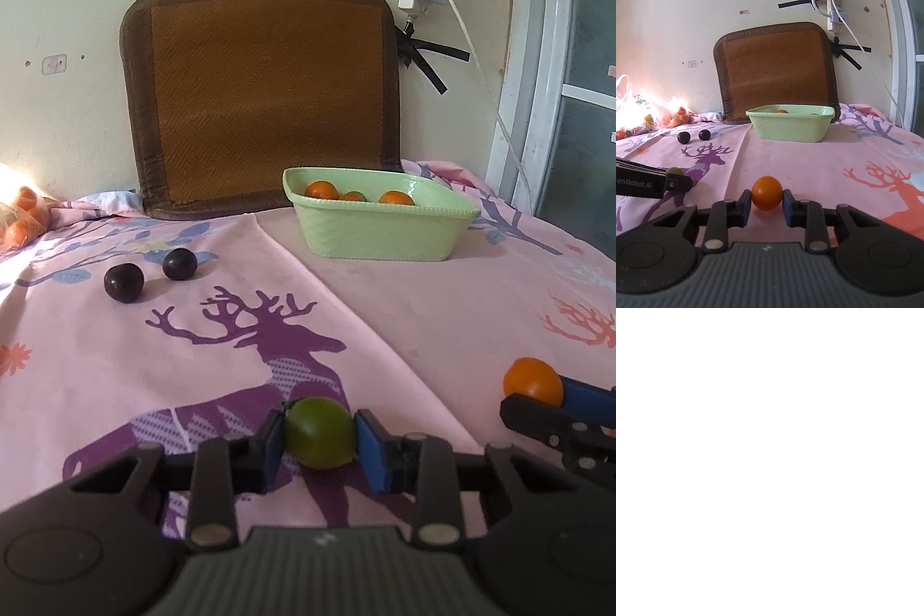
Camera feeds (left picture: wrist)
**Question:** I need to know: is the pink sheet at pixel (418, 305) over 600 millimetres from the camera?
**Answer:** no

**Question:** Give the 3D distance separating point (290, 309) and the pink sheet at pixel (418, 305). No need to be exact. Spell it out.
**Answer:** ninety millimetres

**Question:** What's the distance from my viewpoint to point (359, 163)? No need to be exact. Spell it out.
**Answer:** five hundred forty-nine millimetres

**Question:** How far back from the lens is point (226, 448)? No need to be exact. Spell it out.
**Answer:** ninety-four millimetres

